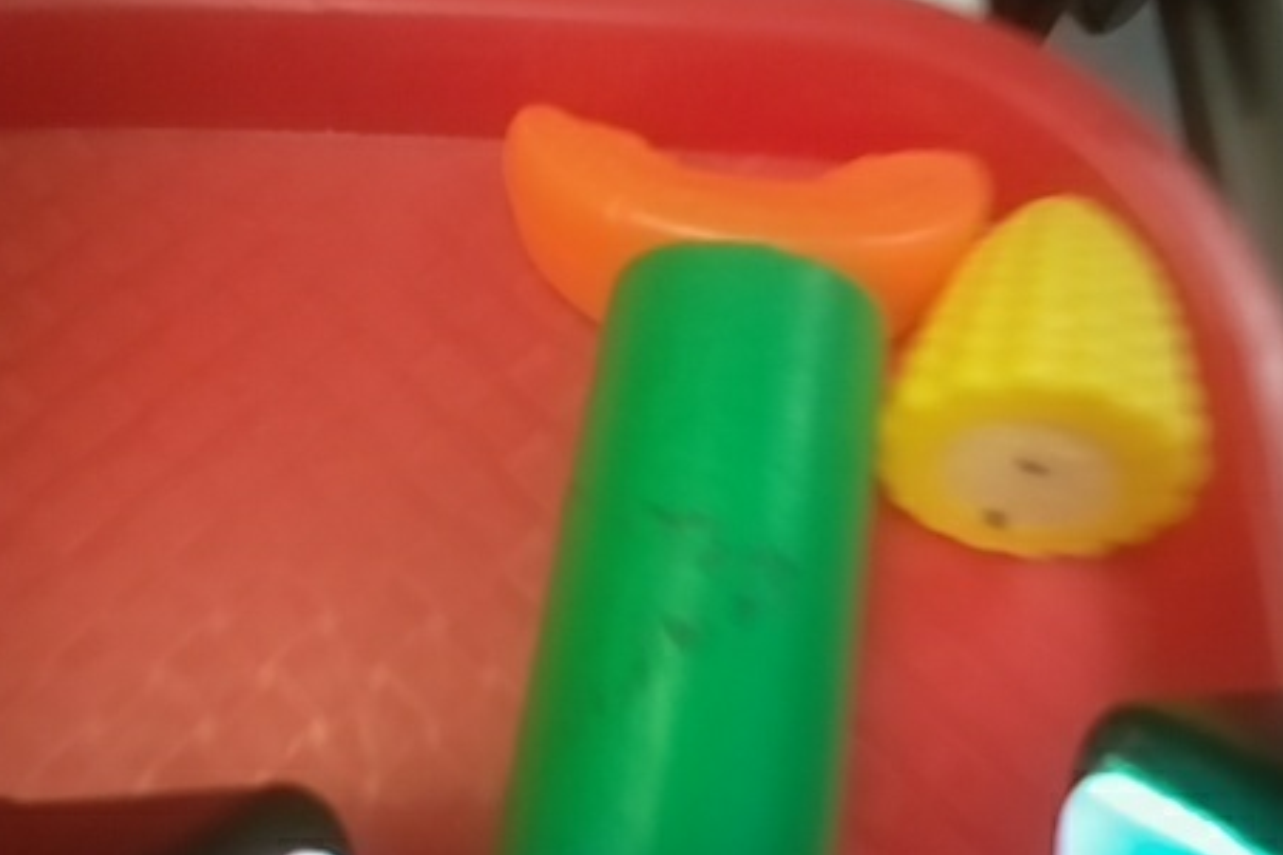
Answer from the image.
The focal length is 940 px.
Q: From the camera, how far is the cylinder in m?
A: I'd estimate 0.083 meters.
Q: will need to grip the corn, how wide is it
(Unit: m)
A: About 0.032 meters.
